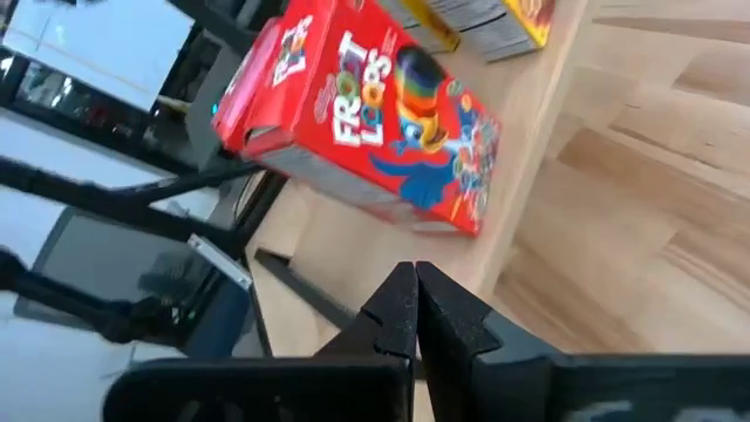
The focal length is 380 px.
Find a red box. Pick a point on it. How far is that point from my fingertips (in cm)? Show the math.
Where the fingertips would meet: pixel (419, 276), depth ~ 10.9 cm
Red box: pixel (365, 122), depth ~ 15.4 cm
Ahead = object depth - fingertip depth = 15.4 - 10.9 = 4.5 cm
Right of the fingertips ~ -1.8 cm
Down from the fingertips ~ -5.5 cm
Distance = sqrt(ahead**2 + right**2 + down**2) = sqrt(4.5**2 + (-1.8)**2 + (-5.5)**2) = 7.3 cm
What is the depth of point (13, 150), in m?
2.729
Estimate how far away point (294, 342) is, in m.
0.555
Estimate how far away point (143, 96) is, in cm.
291.7
